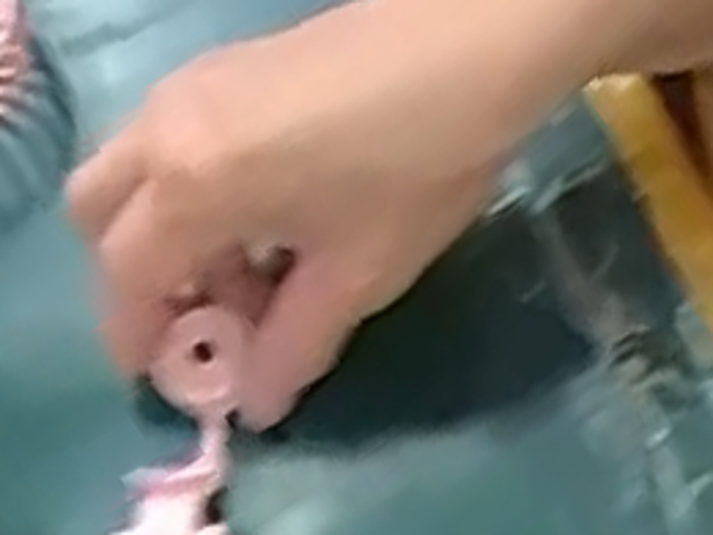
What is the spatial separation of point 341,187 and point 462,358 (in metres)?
0.09

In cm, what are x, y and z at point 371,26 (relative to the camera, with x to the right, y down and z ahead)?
(0.4, -6.1, 41.8)

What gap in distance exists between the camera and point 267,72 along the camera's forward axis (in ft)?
1.35

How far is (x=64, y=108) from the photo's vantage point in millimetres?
526

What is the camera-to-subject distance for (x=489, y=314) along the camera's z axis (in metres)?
0.47

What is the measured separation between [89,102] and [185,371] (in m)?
0.11

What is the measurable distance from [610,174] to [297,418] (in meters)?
0.12

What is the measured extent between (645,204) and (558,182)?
27mm

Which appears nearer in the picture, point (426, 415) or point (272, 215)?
point (272, 215)

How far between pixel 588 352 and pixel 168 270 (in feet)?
0.39

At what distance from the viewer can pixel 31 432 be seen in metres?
0.49

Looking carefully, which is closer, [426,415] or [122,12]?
[426,415]

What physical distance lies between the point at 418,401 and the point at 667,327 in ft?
0.25

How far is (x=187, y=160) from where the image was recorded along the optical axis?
1.318 feet

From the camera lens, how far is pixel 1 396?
49.0 cm

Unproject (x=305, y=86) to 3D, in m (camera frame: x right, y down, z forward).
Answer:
(-0.012, -0.044, 0.407)

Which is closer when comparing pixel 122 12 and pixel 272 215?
pixel 272 215

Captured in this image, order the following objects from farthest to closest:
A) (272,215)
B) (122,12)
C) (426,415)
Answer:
(122,12) → (426,415) → (272,215)

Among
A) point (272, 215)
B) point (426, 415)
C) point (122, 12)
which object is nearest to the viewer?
point (272, 215)

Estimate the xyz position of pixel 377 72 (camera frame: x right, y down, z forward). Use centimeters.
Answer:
(0.6, -4.8, 40.7)

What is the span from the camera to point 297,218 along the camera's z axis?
1.350ft

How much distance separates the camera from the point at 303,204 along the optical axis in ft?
1.34

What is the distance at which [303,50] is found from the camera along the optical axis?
16.40 inches
